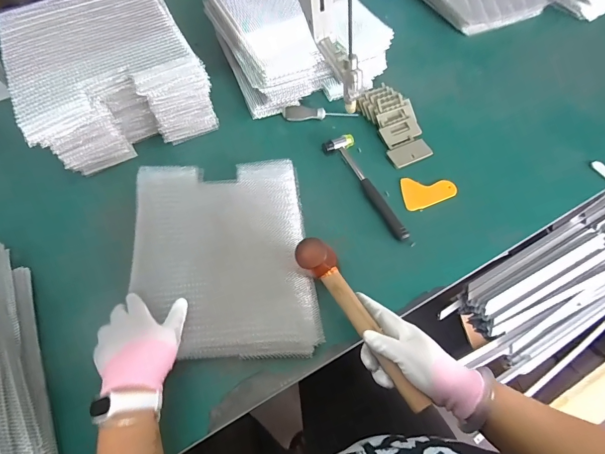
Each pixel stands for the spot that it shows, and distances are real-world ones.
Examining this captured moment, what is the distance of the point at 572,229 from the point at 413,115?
42.3 cm

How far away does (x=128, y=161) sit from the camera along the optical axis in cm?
66.2

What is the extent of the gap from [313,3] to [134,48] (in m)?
0.398

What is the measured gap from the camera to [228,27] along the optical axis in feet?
2.377

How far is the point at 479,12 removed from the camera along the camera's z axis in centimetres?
91.5

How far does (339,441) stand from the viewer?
24.97 inches

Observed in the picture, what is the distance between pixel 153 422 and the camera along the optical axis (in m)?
0.361

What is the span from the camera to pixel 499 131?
2.405 feet

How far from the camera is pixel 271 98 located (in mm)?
714

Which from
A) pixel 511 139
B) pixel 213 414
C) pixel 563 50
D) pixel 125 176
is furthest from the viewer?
pixel 563 50

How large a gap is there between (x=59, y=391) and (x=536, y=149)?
903 mm

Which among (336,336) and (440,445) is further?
(336,336)

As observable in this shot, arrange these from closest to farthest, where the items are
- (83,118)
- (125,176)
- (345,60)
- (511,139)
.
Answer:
1. (345,60)
2. (83,118)
3. (125,176)
4. (511,139)

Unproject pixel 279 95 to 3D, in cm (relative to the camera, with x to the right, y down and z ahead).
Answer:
(-4.9, -27.2, 71.9)

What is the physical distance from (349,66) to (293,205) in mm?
341

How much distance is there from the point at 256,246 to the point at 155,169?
23.0 centimetres

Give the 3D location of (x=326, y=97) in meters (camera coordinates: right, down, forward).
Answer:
(0.050, -0.286, 0.773)

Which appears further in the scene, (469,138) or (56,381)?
(469,138)

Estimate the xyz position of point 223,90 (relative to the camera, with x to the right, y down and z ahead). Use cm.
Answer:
(-17.8, -30.6, 77.1)

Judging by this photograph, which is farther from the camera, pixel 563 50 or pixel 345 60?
pixel 563 50

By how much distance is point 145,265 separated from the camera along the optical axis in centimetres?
53.2

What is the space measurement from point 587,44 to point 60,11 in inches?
51.04

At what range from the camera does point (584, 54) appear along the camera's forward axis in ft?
3.315
